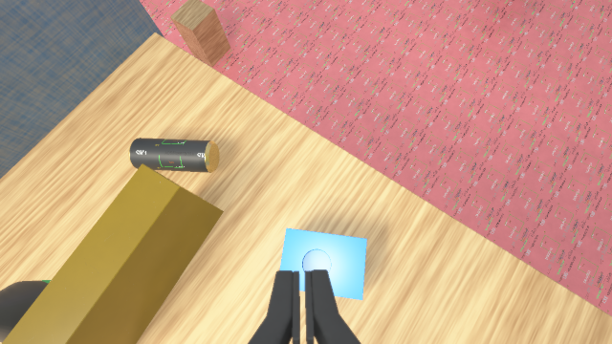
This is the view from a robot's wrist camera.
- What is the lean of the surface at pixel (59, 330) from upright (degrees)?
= 90
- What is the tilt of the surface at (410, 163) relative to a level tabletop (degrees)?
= 0
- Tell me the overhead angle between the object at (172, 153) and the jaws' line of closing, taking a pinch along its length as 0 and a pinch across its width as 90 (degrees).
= 5
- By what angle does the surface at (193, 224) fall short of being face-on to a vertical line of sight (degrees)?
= 90
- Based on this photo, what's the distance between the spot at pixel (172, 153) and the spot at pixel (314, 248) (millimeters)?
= 268
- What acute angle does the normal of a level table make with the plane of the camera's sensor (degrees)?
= 71
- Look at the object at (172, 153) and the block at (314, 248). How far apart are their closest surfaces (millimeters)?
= 164
